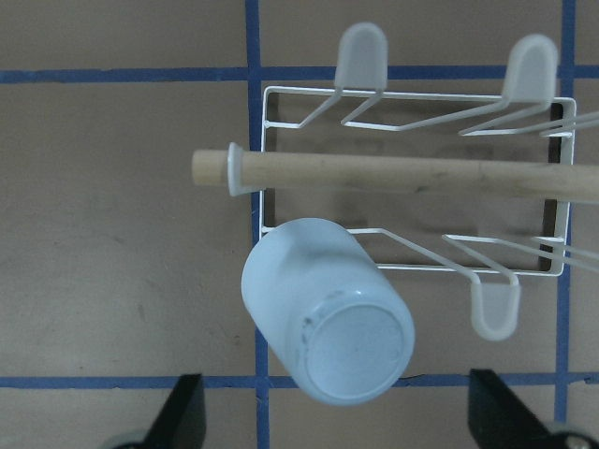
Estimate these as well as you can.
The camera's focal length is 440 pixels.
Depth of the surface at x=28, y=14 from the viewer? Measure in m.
0.325 m.
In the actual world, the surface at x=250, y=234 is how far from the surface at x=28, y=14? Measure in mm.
235 mm.
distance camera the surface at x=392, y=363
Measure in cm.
18.4 cm.
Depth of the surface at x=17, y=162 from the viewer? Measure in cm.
33.3 cm.
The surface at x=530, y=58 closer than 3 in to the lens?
Nope.
